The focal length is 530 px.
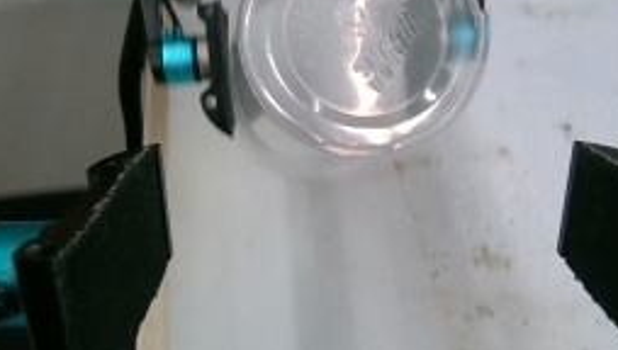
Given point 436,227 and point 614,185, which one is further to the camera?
point 436,227

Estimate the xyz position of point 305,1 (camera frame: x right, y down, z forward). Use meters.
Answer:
(-0.001, -0.044, 0.131)

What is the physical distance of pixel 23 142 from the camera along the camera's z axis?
1.111 metres

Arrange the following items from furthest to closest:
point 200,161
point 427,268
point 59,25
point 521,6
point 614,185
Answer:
point 59,25
point 521,6
point 200,161
point 427,268
point 614,185

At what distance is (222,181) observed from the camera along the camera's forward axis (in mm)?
319

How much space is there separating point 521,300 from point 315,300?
0.357 feet

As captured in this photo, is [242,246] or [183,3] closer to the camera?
[183,3]

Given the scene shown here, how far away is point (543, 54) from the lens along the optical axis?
38.4 cm

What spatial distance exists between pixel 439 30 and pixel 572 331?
21.1cm

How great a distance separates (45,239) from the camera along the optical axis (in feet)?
0.226

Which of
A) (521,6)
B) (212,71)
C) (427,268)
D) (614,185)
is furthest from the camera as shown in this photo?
(521,6)

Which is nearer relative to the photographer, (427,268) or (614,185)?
(614,185)

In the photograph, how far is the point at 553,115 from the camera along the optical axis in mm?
352

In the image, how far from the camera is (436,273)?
28.9 cm

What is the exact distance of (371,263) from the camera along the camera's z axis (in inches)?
11.46

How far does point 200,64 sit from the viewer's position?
159 millimetres

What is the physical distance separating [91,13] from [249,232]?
125.5 centimetres

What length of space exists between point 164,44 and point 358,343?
0.585ft

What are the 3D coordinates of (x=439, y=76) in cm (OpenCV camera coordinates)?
(3.2, -2.4, 13.0)

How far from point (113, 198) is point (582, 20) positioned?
0.427 m

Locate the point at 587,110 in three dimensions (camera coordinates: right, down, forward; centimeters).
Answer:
(18.8, -4.4, 35.5)

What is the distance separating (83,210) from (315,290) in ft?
0.712

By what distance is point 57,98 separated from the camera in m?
1.178
